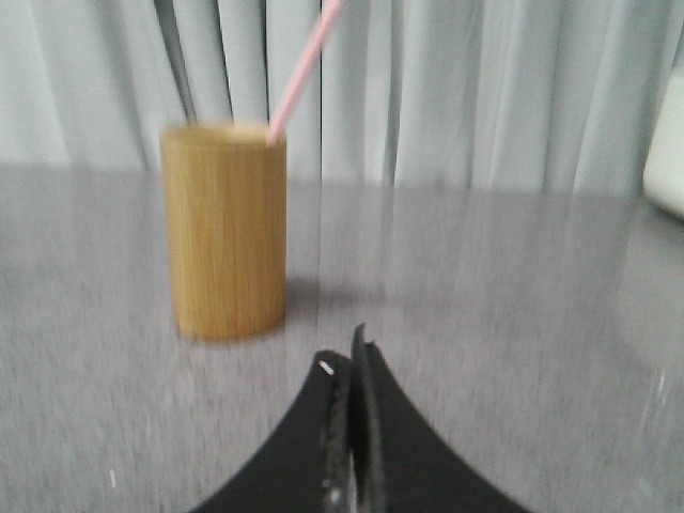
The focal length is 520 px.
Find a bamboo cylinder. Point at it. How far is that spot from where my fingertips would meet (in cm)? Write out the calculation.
Where the fingertips would meet: pixel (352, 388), depth: about 11.7 cm
Bamboo cylinder: pixel (224, 179), depth: about 32.0 cm
Forward = object depth - fingertip depth = 32.0 - 11.7 = 20.3 cm
Right of the fingertips: about -7.2 cm
Down from the fingertips: about -7.1 cm
Straight-line distance = sqrt(forward^2 + right^2 + down^2) = sqrt(20.3^2 + (-7.2)^2 + (-7.1)^2) = 22.7 cm
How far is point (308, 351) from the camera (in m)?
0.350
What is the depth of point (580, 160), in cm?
73.1
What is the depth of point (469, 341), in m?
0.366
